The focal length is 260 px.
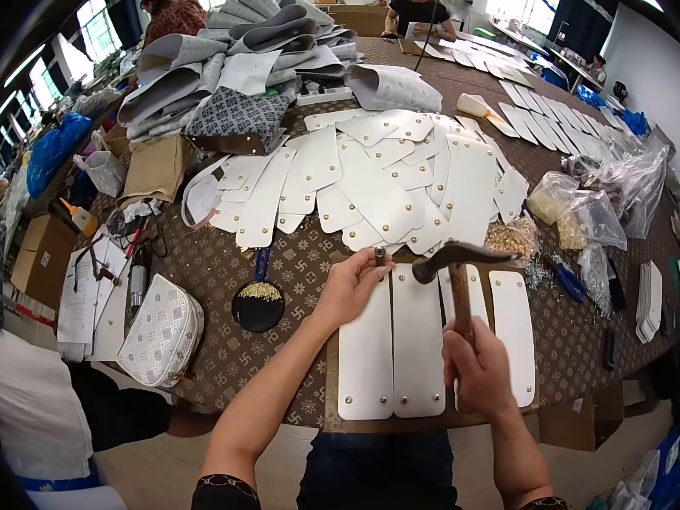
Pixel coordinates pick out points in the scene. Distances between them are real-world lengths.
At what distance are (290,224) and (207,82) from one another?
23.32 inches

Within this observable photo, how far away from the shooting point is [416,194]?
1.481 feet

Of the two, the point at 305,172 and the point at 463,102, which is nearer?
the point at 305,172

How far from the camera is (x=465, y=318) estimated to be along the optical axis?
0.265 meters

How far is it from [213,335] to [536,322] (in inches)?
25.06

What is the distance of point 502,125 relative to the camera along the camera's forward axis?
0.707m

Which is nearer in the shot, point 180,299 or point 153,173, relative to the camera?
point 180,299

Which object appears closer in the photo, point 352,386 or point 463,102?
point 352,386

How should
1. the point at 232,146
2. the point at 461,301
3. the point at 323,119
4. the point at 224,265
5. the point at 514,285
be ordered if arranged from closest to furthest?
1. the point at 461,301
2. the point at 514,285
3. the point at 224,265
4. the point at 232,146
5. the point at 323,119

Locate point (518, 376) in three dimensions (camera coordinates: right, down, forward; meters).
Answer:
(0.314, 0.214, 0.346)

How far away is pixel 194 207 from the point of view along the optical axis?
22.57 inches

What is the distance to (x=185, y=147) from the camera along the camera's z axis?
1.891 feet

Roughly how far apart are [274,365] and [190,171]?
564mm

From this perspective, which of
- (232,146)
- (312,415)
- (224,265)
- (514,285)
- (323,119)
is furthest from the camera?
(323,119)

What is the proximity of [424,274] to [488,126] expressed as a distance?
742 millimetres

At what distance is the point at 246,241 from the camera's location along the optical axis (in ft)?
1.686

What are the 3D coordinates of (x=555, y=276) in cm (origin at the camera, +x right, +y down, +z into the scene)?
(49.1, 4.7, 44.5)

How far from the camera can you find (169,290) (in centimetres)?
39.0

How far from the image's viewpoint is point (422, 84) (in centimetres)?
67.2

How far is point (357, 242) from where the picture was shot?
0.476 m

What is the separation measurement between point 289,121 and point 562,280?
866 mm

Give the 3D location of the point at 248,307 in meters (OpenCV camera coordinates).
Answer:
(-0.169, 0.095, 0.454)

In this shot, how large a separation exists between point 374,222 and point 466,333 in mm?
261
